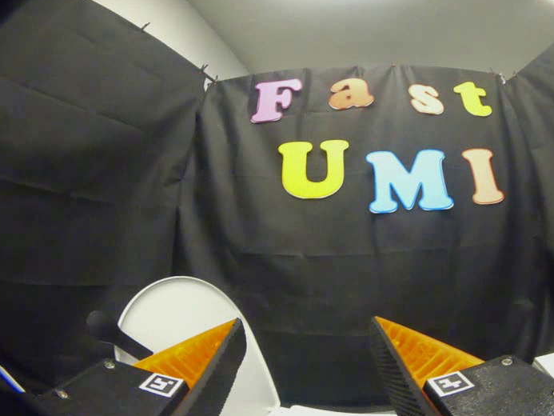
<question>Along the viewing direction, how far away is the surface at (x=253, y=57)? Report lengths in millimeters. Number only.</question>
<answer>2486</answer>
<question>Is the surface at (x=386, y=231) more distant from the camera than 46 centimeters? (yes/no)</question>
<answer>yes</answer>
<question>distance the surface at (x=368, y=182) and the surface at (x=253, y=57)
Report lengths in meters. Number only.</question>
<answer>2.424</answer>
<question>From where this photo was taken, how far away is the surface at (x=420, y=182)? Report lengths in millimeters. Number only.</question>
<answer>962</answer>
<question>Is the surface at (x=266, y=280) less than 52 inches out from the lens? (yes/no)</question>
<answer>yes</answer>
